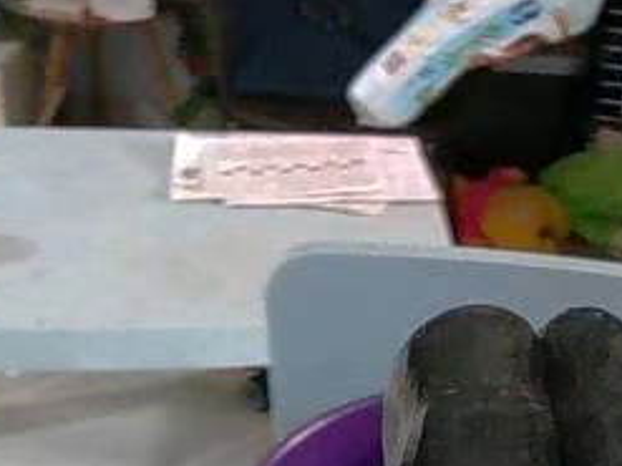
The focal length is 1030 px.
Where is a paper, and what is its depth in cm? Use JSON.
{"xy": [356, 175], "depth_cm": 121.8}
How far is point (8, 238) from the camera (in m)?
1.025
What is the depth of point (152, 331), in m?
0.901
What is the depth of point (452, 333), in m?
0.090
